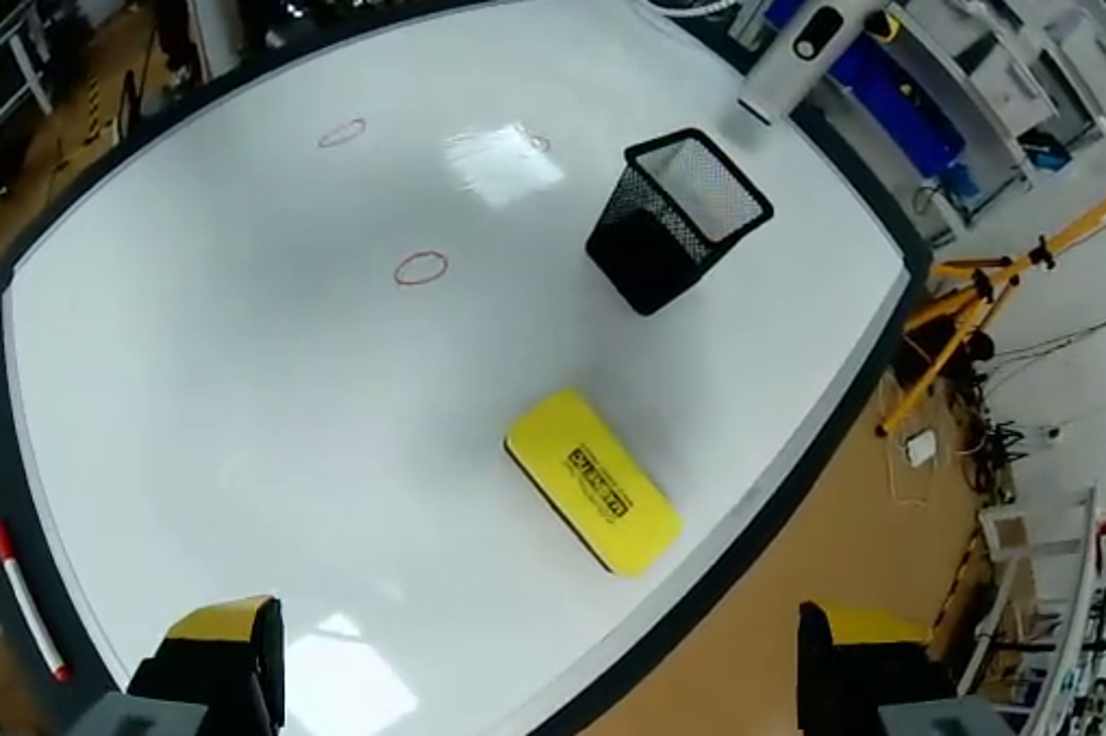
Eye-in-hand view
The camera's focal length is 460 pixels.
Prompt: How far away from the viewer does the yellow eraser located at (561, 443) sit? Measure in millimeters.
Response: 251 mm

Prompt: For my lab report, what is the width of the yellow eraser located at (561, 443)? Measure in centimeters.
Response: 5.2 cm

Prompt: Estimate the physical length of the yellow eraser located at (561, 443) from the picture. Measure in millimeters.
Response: 109 mm

